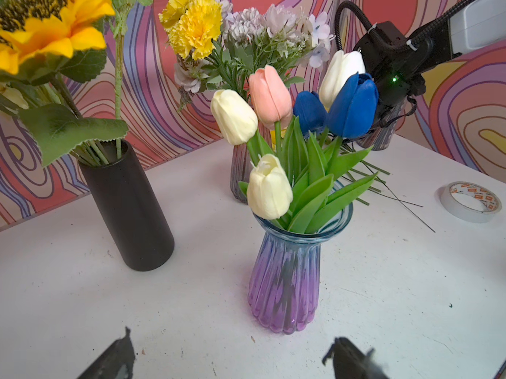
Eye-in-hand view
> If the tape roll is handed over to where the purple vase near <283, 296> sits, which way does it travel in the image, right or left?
left
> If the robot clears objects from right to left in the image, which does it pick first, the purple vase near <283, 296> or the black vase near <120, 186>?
the purple vase
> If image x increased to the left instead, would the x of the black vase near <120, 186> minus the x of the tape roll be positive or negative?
positive
